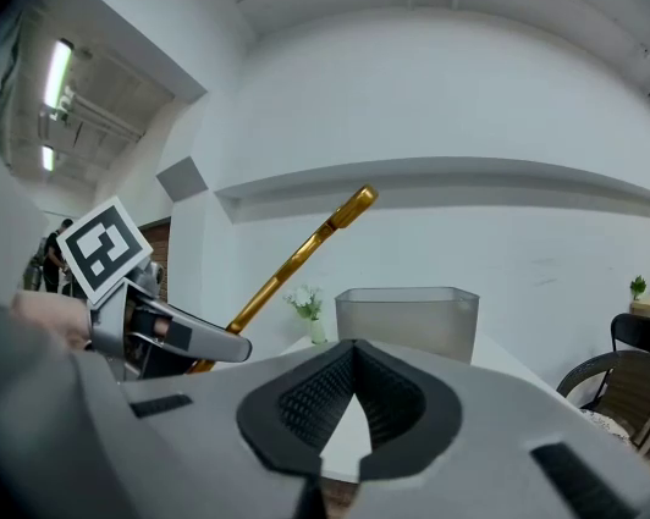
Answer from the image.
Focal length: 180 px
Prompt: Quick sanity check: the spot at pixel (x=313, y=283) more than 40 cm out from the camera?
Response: yes

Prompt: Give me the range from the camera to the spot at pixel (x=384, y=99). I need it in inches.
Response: 25.4 in

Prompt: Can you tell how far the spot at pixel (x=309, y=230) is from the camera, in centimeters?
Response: 90.1 cm

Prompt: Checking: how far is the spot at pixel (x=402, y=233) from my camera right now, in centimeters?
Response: 75.4 cm

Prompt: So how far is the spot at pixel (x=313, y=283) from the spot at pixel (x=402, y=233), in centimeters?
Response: 47.0 cm

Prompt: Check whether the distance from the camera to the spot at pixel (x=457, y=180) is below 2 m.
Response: yes

